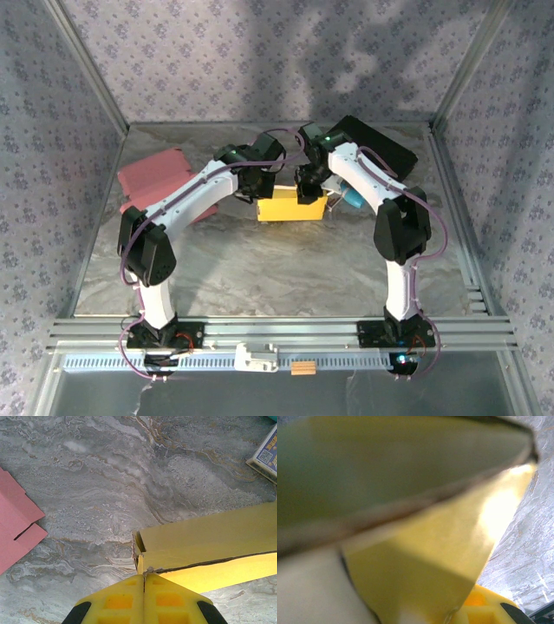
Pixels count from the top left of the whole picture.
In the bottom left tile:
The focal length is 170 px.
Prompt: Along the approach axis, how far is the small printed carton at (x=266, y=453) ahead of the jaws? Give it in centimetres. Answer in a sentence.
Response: For the fingertips to be even with the small printed carton at (x=266, y=453), the arm must advance 17.0 cm.

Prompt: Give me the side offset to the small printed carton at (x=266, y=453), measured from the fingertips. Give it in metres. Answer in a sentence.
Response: Seen from the wrist camera, the small printed carton at (x=266, y=453) is offset from the fingertips by 0.162 m right.

